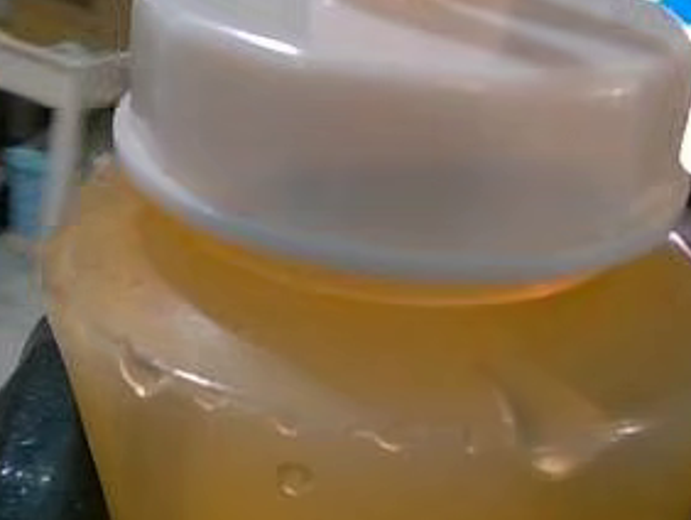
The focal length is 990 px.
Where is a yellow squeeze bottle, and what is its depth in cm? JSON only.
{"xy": [405, 361], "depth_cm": 5.9}
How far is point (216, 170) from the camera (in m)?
0.060
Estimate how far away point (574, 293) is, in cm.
6.4
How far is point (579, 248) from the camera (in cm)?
6.1
